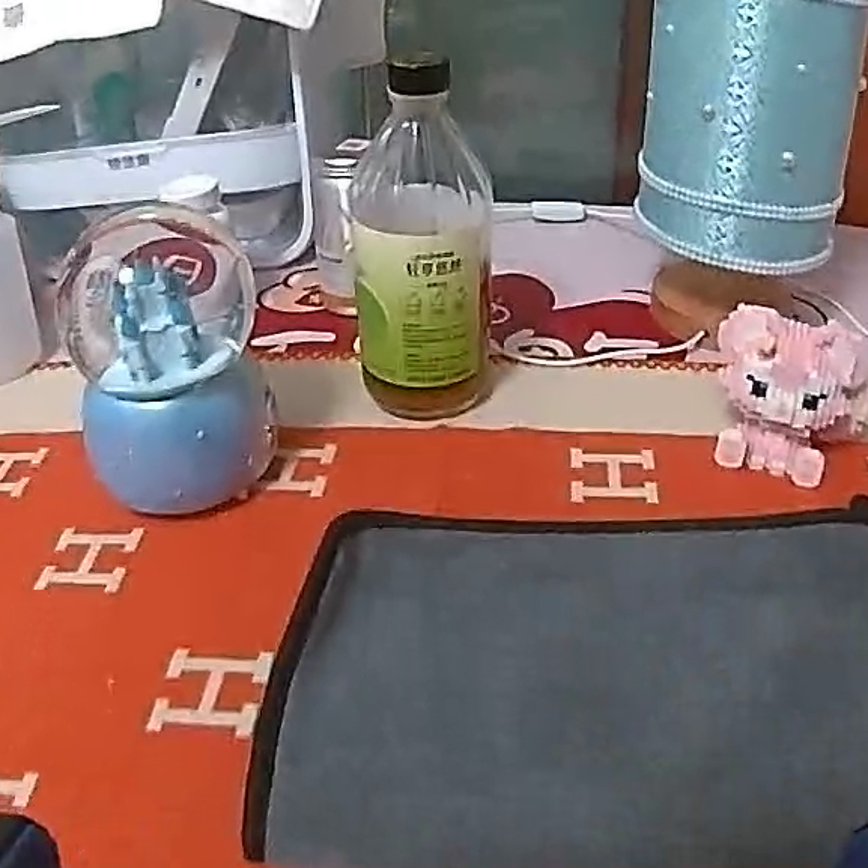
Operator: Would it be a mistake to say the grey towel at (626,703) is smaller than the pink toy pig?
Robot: yes
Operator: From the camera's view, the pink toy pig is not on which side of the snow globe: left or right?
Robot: left
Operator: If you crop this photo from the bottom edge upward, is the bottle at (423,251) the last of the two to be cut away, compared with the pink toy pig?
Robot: yes
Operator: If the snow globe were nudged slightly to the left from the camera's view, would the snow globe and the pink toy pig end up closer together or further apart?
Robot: further apart
